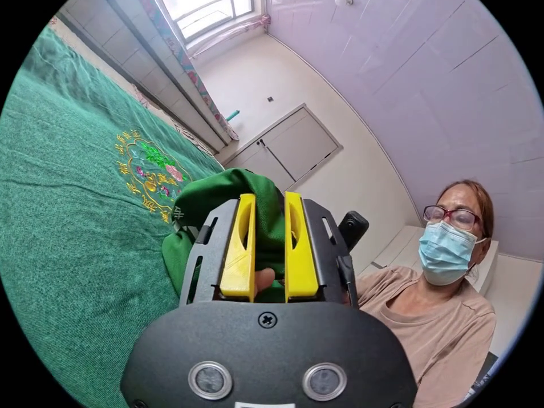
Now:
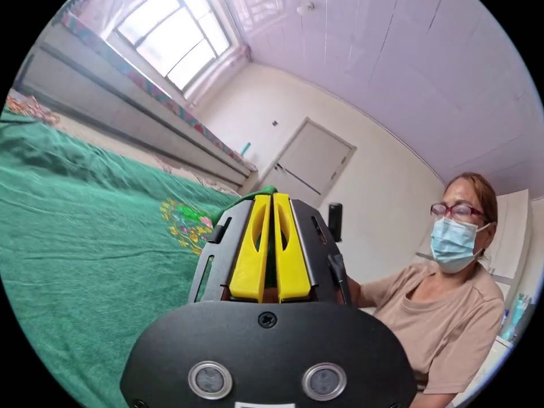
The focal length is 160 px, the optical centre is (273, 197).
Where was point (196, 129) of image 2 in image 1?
[189, 77]
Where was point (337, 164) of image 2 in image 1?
[321, 157]
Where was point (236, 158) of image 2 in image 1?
[220, 122]
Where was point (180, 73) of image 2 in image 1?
[190, 22]
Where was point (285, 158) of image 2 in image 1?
[270, 136]
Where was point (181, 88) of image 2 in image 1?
[186, 37]
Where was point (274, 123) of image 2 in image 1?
[269, 99]
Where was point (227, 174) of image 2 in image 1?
[206, 136]
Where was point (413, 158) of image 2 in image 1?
[393, 175]
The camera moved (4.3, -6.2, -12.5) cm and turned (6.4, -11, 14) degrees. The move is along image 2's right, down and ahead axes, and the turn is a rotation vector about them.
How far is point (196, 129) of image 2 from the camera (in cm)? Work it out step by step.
In image 1: (189, 77)
Lens distortion: too large to triangulate
Depth by eye ≈ 153.1 cm
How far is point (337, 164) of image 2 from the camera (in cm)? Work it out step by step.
In image 1: (321, 157)
Lens distortion: small
With the camera's turn undone = (321, 157) rotated by (-6.4, 11, -14) degrees = (345, 159)
Shift in x = 345 - 337 = 8 px, too small to triangulate
Depth by eye ≈ 305.4 cm
